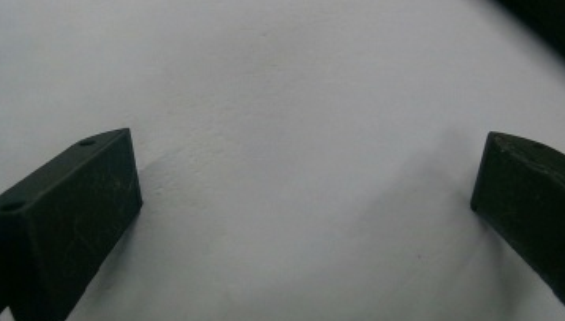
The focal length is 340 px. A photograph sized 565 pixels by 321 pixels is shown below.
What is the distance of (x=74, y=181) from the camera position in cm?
6.4

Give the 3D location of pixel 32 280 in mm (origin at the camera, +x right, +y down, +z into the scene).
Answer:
(-41, 19, 56)

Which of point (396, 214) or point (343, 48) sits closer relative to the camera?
point (396, 214)

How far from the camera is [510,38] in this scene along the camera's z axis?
4.85 inches

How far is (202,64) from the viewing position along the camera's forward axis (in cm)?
11.5

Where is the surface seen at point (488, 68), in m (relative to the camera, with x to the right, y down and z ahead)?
(0.072, -0.032, 0.118)

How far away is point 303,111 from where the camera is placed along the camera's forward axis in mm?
109

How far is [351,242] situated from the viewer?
9.3 centimetres

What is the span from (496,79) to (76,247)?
0.429 ft

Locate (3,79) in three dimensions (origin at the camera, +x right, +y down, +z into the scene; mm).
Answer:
(-91, -26, 111)

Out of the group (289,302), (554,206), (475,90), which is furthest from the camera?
(475,90)

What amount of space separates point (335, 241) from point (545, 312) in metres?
0.056

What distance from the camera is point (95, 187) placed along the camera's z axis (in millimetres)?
69

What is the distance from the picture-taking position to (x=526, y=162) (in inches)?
2.81

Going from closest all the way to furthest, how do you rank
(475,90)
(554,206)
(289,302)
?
(554,206) → (289,302) → (475,90)

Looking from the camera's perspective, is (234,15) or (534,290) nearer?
(534,290)

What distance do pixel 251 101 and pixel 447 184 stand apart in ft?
0.212

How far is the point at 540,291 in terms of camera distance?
0.090 metres

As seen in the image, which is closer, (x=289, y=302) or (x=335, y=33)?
(x=289, y=302)

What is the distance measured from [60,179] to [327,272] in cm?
6.5

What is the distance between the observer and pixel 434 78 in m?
0.115

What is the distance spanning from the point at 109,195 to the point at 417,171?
0.083 m

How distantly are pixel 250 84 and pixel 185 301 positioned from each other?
0.067m
